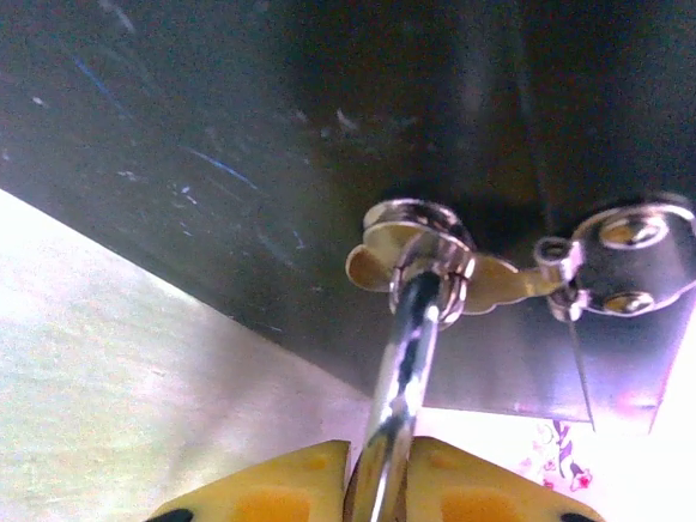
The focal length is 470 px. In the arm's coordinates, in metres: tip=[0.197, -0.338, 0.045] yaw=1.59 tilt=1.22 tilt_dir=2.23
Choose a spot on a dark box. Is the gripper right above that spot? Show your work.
Dark box: pixel (225, 144)
Where the gripper would land: (246, 418)
Error right in the image ≈ -0.049 m
Error up in the image ≈ 0.042 m
Image right, in the arm's axes = (cos(yaw), sin(yaw)) = (cos(1.59), sin(1.59)) = (-0.019, 1.000)
Image up, in the arm's axes = (-sin(yaw), cos(yaw)) = (-1.000, -0.019)
Move = error right × image right + error up × image up = -0.049 × (-0.019, 1.000) + 0.042 × (-1.000, -0.019) = (-0.041, -0.050) m
Goal = tip + move = (0.197, -0.338) + (-0.041, -0.050) = (0.156, -0.388) m
Distance to move = √((-0.041)² + (-0.050)²) = 0.065 m
Lined up (within 0.02 m)? 0.065 ≥ 0.02, so no
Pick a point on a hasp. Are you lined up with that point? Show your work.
Hasp: pixel (422, 252)
Where the gripper would land: (246, 418)
Error right in the image ≈ -0.032 m (measured parallel to the ground, though from here the point appears right of the landing spot)
Error up in the image ≈ 0.032 m
Image right, in the arm's axes = (cos(yaw), sin(yaw)) = (cos(1.59), sin(1.59)) = (-0.019, 1.000)
Image up, in the arm's axes = (-sin(yaw), cos(yaw)) = (-1.000, -0.019)
Move = error right × image right + error up × image up = -0.032 × (-0.019, 1.000) + 0.032 × (-1.000, -0.019) = (-0.031, -0.033) m
Goal = tip + move = (0.197, -0.338) + (-0.031, -0.033) = (0.166, -0.371) m
Distance to move = √((-0.031)² + (-0.033)²) = 0.045 m
Lined up (within 0.02 m)? 0.045 ≥ 0.02, so no
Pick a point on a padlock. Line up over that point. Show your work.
Padlock: pixel (398, 360)
Where the gripper would land: (246, 418)
Error right in the image ≈ -0.032 m (measured parallel to the ground, though from here the point appears right of the landing spot)
Error up in the image ≈ 0.018 m
Image right, in the arm's axes = (cos(yaw), sin(yaw)) = (cos(1.59), sin(1.59)) = (-0.019, 1.000)
Image up, in the arm's axes = (-sin(yaw), cos(yaw)) = (-1.000, -0.019)
Move = error right × image right + error up × image up = -0.032 × (-0.019, 1.000) + 0.018 × (-1.000, -0.019) = (-0.017, -0.032) m
Goal = tip + move = (0.197, -0.338) + (-0.017, -0.032) = (0.180, -0.370) m
Distance to move = √((-0.017)² + (-0.032)²) = 0.036 m
Lined up before moving (within 0.02 m)? 0.036 ≥ 0.02, so no
